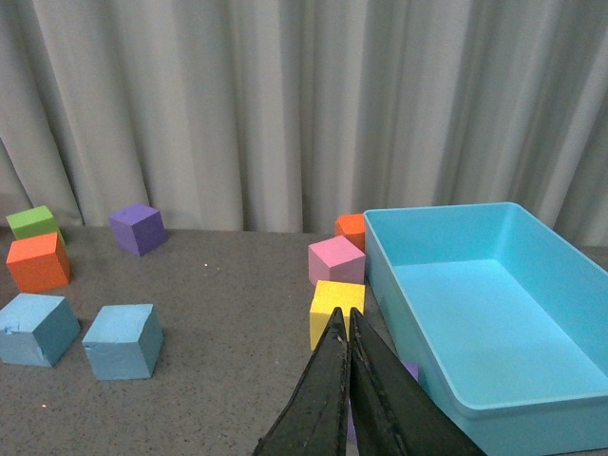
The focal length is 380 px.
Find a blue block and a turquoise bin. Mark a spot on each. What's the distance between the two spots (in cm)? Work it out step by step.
Blue block: at (39, 323), depth ≈ 41.2 cm
Turquoise bin: at (490, 303), depth ≈ 51.7 cm
Gap in the image plane ≈ 54.7 cm
Depth gap = 51.7 - 41.2 = 10.5 cm
Total distance = sqrt(gap in the image plane^2 + depth gap^2) = sqrt(54.7^2 + 10.5^2) = 55.7 cm
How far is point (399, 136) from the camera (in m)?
0.653
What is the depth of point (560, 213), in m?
0.681
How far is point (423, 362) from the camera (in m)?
0.351
